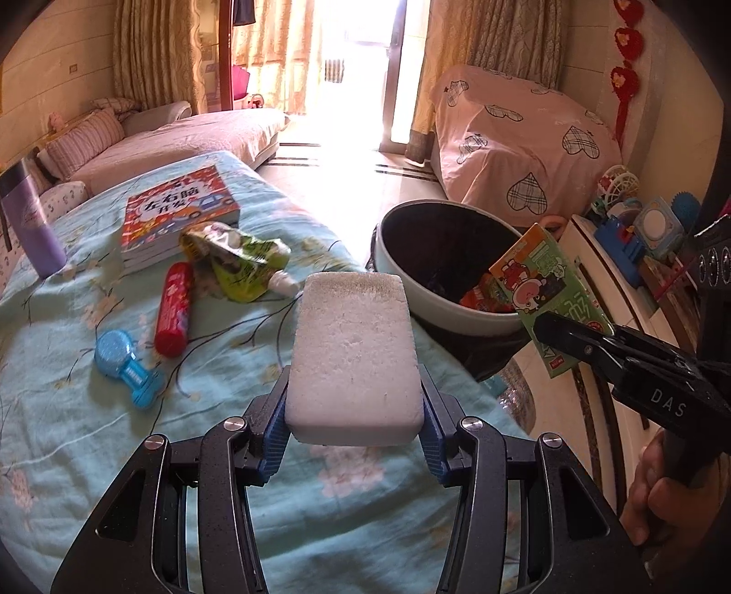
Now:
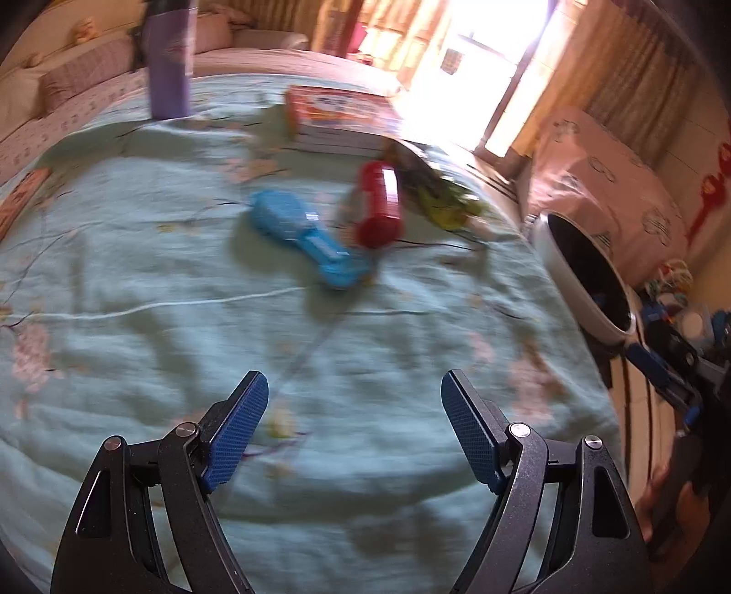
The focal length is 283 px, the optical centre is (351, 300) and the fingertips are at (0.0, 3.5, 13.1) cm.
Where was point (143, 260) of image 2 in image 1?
[52, 414]
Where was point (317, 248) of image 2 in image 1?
[130, 378]
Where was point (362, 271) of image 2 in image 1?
[158, 387]
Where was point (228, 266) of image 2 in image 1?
[91, 407]
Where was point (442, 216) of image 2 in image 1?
[243, 289]
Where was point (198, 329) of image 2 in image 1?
[83, 457]
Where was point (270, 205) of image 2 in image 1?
[102, 350]
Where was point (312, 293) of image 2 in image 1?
[133, 415]
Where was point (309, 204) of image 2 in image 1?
[131, 334]
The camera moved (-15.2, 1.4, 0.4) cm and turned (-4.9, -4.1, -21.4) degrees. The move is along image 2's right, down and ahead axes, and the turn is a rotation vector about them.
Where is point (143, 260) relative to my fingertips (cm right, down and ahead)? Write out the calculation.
Match in image 1: (52, 414)
Lens distortion: too large to triangulate
Depth by eye: about 15.0 cm
Right of the camera: about -14.0 cm
Down from the camera: about -2.6 cm
From the fingertips = (right, down, depth) - fingertips = (-14.0, -2.6, 15.0) - (0.0, 3.5, 13.1) = (-14.0, -6.1, 1.9) cm
Between the fingers? no
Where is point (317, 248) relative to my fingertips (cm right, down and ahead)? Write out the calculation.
Match in image 1: (130, 378)
Lens distortion: too large to triangulate
Depth by eye: about 17.9 cm
Right of the camera = (x - centre x) * depth / focal length = (317 - 351) * 17.9 / 283 = -2.2 cm
Down from the camera = (y - centre y) * depth / focal length = (248 - 300) * 17.9 / 283 = -3.3 cm
From the fingertips = (right, down, depth) - fingertips = (-2.2, -3.3, 17.9) - (0.0, 3.5, 13.1) = (-2.2, -6.8, 4.8) cm
Between the fingers? no
